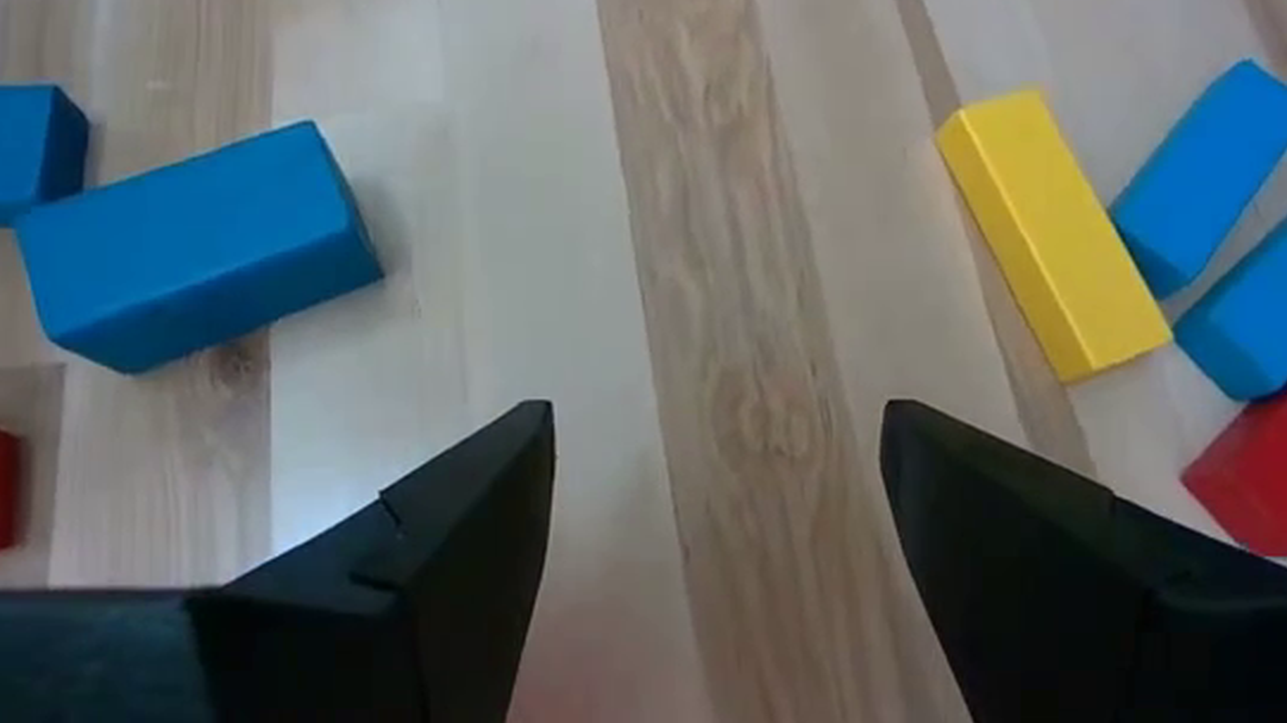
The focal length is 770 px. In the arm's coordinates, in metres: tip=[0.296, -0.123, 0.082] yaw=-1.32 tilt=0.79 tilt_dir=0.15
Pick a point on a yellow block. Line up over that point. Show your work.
Yellow block: pixel (1047, 229)
Going straight down, the gripper lands at: (661, 525)
Offset right in the image ≈ 0.096 m
Offset up in the image ≈ 0.069 m
Image right, in the arm's axes = (cos(yaw), sin(yaw)) = (cos(-1.32), sin(-1.32)) = (0.248, -0.969)
Image up, in the arm's axes = (-sin(yaw), cos(yaw)) = (0.969, 0.248)
Move = offset right × image right + offset up × image up = 0.096 × (0.248, -0.969) + 0.069 × (0.969, 0.248) = (0.091, -0.076) m
New position = tip + move = (0.296, -0.123) + (0.091, -0.076) = (0.387, -0.199) m
Length of the move = √(0.091² + (-0.076)²) = 0.119 m
Lined up already (within 0.02 m)? 0.119 ≥ 0.02, so no
